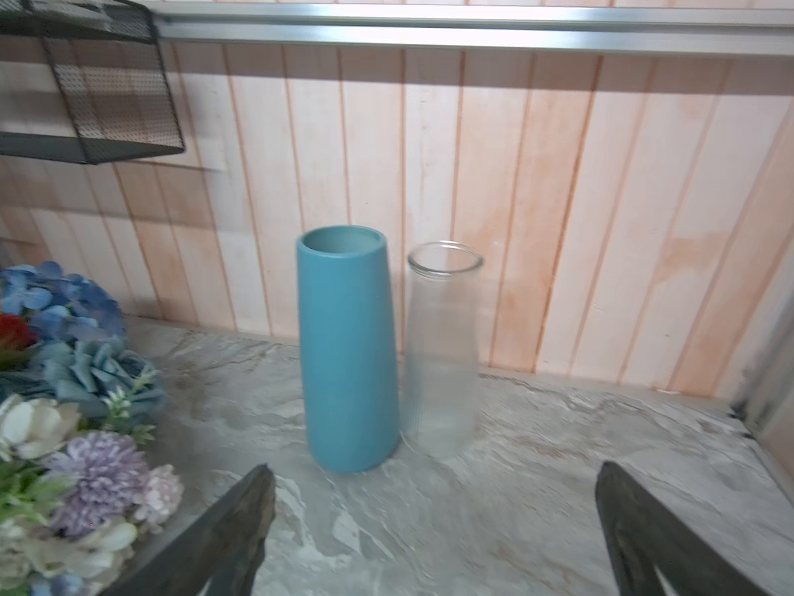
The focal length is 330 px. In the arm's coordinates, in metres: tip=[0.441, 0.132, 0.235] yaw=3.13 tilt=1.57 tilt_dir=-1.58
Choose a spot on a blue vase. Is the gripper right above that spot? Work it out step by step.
Blue vase: at (348, 336)
Spot straight below the gripper: below the image
Offset right in the image ≈ -0.065 m
Offset up in the image ≈ 0.166 m
Image right, in the arm's axes = (cos(yaw), sin(yaw)) = (cos(3.13), sin(3.13)) = (-1.000, 0.012)
Image up, in the arm's axes = (-sin(yaw), cos(yaw)) = (-0.012, -1.000)
Move = offset right × image right + offset up × image up = -0.065 × (-1.000, 0.012) + 0.166 × (-0.012, -1.000) = (0.063, -0.167) m
Target = tip + move = (0.441, 0.132) + (0.063, -0.167) = (0.504, -0.035) m
Distance to move = √(0.063² + (-0.167)²) = 0.178 m
Lined up (within 0.02 m)? 0.178 ≥ 0.02, so no
